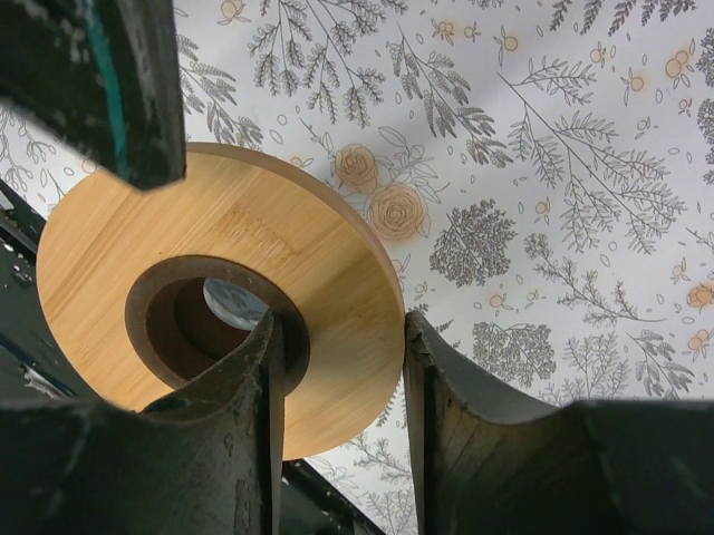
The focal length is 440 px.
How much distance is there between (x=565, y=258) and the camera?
311 mm

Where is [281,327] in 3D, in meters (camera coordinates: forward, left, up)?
(0.126, 0.021, -0.017)

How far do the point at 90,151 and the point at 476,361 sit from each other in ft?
0.99

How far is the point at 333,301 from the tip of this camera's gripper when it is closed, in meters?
0.02

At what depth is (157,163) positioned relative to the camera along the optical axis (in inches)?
3.23

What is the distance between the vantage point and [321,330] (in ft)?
0.44

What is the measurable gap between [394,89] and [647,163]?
180mm

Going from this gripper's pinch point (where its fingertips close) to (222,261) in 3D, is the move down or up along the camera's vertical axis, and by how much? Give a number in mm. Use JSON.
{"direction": "up", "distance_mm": 20}

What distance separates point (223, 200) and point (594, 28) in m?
0.27

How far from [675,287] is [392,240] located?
8.47 inches

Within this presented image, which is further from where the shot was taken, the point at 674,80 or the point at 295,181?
the point at 674,80

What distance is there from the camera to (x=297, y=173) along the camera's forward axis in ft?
0.39

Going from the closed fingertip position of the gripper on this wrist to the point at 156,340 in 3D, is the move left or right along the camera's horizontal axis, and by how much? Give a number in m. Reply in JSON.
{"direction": "left", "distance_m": 0.064}

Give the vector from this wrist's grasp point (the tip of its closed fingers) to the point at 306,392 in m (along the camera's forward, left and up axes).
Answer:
(-0.003, 0.014, -0.024)

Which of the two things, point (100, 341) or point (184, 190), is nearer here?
point (184, 190)

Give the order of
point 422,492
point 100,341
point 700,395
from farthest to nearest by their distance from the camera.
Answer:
point 700,395 → point 100,341 → point 422,492

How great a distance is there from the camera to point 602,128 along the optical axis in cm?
28.7

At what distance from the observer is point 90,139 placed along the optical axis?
7.8 cm

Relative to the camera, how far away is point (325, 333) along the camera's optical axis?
13.4 centimetres

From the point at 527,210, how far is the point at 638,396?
0.18 metres

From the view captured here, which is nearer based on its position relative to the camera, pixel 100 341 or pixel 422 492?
pixel 422 492

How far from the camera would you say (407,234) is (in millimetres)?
301

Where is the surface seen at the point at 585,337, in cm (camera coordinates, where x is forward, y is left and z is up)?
(32.8, -17.4, -5.2)

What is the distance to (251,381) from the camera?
0.09m

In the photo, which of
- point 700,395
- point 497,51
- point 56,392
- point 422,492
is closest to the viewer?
point 422,492

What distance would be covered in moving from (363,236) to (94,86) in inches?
2.76

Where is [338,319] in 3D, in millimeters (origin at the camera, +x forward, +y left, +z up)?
(132, 5, -15)
